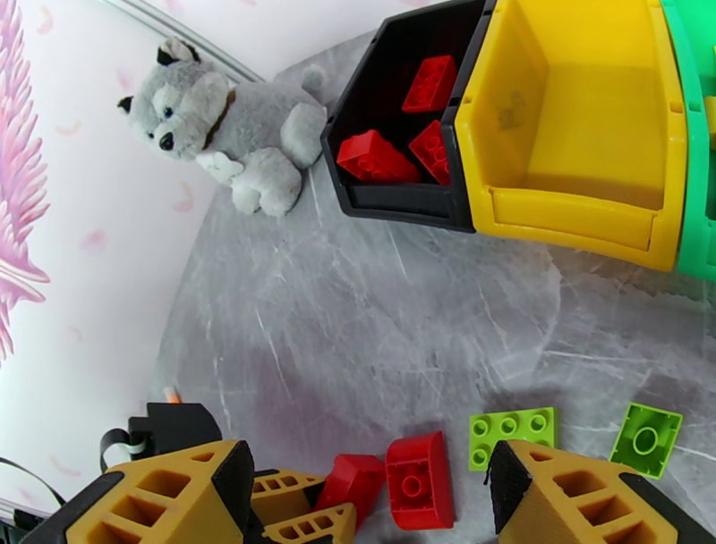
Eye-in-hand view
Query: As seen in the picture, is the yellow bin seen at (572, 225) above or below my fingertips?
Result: above
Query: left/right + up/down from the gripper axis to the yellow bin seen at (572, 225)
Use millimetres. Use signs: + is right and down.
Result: 100, -29
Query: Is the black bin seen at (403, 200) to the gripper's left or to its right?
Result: right
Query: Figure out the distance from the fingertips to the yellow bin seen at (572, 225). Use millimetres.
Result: 146
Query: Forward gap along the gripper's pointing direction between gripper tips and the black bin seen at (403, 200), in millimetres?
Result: 187
